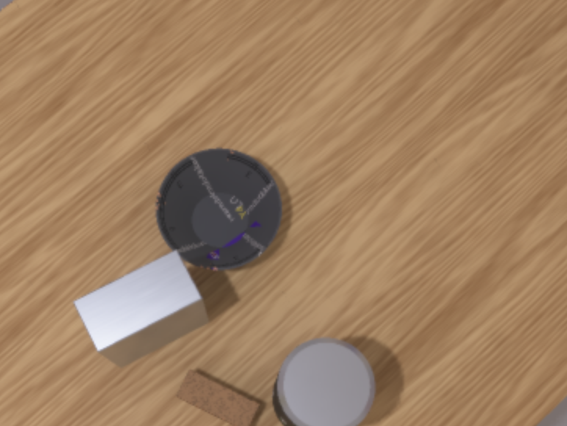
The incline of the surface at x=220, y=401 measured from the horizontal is 0°.
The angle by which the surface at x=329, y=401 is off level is 0°.
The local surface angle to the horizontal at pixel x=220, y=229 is 0°.
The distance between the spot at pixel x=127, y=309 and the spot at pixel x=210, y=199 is 16.2 cm.
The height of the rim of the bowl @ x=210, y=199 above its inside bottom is 3.4 cm.
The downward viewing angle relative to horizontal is 74°.
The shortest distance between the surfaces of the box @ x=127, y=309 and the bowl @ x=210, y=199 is 0.7 cm.
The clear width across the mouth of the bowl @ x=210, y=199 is 9.7 cm.
